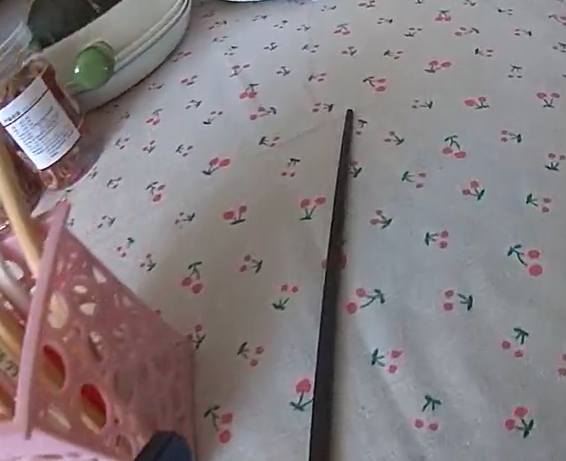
| more remote of the spot at pixel (28, 262) and the cherry-print tablecloth seen at (492, 137) | the cherry-print tablecloth seen at (492, 137) |
| straight-line distance the pink basket seen at (100, 372) to the cherry-print tablecloth seen at (492, 137) | 0.215m |
| the black chopstick seen at (331, 310) rearward offset from the pink basket seen at (100, 372) | 0.056m |
| distance camera to the spot at pixel (544, 5) | 0.299m |
| nearer the camera, the spot at pixel (228, 407) or the spot at pixel (169, 64) | the spot at pixel (228, 407) |
| camera-to-spot at pixel (322, 324) distance | 0.199m |
| dist the spot at pixel (105, 18) to the black chopstick seen at (331, 310) | 0.273m |
